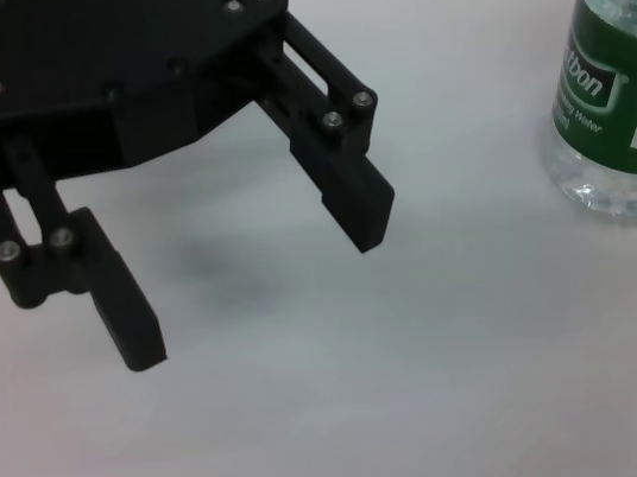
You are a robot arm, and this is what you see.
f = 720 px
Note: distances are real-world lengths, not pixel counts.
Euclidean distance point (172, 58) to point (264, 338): 118 millimetres
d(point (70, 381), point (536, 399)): 153 millimetres
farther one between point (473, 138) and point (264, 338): Point (473, 138)
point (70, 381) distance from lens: 246 millimetres
